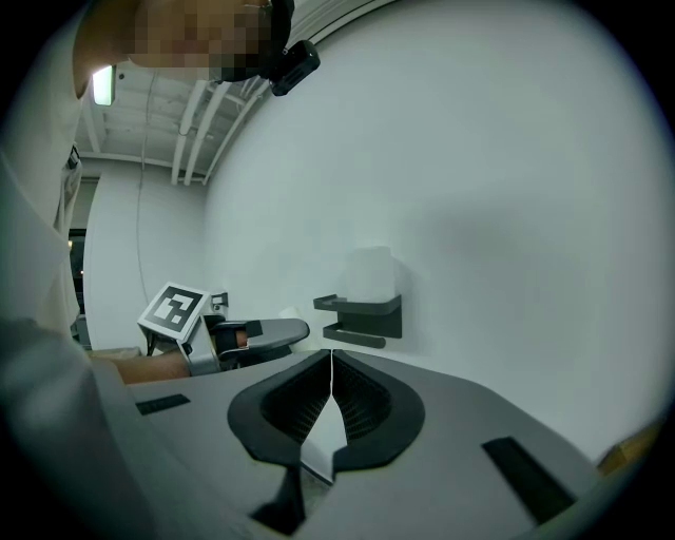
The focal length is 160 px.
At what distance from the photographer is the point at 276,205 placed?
572 mm

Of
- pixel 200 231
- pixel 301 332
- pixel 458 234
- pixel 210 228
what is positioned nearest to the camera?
pixel 301 332

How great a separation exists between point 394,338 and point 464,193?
12.66 inches

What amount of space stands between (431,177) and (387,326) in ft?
1.063

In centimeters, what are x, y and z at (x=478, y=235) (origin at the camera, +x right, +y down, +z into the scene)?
(24.7, -6.0, 22.3)

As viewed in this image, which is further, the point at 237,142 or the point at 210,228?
the point at 210,228

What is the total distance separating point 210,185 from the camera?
4.967 ft

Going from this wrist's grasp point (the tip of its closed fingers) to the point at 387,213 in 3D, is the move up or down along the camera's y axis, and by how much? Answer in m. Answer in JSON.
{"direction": "up", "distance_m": 0.174}

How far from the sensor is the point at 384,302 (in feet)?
0.885

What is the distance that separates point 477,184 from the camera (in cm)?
21.5

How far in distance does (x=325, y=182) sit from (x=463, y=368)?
1.831 feet

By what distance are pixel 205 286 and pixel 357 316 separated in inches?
75.66

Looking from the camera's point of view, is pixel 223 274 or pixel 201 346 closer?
pixel 201 346

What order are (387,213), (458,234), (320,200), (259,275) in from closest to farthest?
(458,234)
(387,213)
(320,200)
(259,275)

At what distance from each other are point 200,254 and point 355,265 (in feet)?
7.172

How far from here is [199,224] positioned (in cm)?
162.3

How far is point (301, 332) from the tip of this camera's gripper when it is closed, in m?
0.092

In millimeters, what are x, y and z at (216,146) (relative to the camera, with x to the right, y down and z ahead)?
(-1439, -1473, 1331)

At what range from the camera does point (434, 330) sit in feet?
0.890

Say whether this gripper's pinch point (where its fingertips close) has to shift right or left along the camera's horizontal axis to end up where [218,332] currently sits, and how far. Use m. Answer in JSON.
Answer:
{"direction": "left", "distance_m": 0.129}

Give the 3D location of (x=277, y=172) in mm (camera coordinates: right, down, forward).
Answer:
(-246, -401, 574)

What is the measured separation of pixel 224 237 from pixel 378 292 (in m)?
1.173

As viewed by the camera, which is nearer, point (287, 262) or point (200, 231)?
point (287, 262)

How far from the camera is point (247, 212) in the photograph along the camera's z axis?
740 millimetres

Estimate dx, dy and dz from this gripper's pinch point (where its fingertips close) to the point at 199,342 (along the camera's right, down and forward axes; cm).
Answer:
(-12.4, 1.6, 0.9)

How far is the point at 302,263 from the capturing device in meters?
0.487

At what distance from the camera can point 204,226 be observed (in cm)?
156.4
